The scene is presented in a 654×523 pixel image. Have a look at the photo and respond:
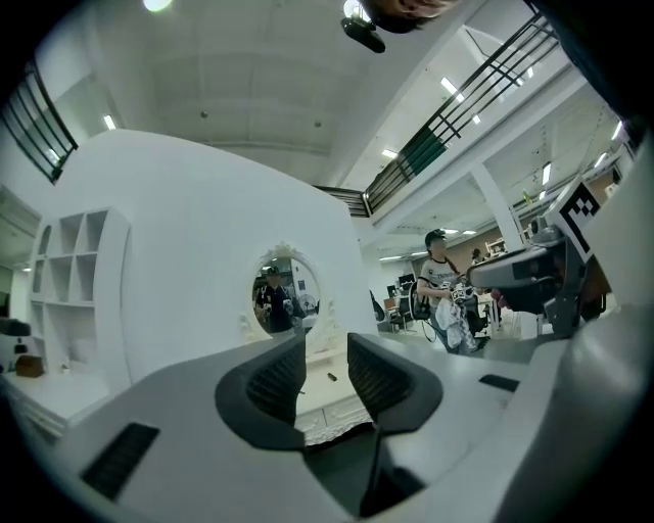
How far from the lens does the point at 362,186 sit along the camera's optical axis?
480.2 centimetres

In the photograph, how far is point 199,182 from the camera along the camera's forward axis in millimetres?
982

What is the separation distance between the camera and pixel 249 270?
0.988 m

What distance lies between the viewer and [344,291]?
3.982 ft

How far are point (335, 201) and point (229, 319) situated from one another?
1344mm

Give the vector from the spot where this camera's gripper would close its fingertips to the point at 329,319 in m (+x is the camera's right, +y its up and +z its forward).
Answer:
(0.021, -0.380, 0.969)

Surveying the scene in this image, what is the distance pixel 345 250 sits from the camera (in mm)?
1340

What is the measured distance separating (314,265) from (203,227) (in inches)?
33.92

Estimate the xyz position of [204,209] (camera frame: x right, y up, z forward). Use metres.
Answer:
(-0.905, 0.376, 0.957)

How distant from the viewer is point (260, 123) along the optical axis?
3.050 metres

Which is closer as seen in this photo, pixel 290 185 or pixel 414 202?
pixel 290 185

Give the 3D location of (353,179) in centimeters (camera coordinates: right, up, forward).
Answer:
(89.4, 262.9, 464.9)

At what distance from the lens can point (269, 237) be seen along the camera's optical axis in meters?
1.091

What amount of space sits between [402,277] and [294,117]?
626.3cm

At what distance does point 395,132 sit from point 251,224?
444.2 centimetres

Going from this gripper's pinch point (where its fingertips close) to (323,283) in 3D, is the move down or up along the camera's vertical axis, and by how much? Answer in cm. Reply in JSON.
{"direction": "down", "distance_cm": 12.1}

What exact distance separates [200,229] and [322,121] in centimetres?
426.3

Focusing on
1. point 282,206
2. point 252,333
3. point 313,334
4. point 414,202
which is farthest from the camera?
point 414,202

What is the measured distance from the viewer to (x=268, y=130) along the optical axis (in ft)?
10.792

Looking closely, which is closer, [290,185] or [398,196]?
[290,185]

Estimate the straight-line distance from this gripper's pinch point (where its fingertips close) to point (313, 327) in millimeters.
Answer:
1016

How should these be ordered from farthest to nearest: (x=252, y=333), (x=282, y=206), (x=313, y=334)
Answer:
(x=282, y=206) > (x=313, y=334) > (x=252, y=333)

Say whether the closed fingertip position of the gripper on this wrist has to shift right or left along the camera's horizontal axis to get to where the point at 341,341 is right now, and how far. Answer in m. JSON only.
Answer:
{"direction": "right", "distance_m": 0.110}

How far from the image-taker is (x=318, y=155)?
432.7 cm

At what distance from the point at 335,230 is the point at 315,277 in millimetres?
485

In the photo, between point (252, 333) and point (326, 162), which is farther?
point (326, 162)

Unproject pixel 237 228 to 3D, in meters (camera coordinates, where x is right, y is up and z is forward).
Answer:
(-0.638, 0.229, 1.020)
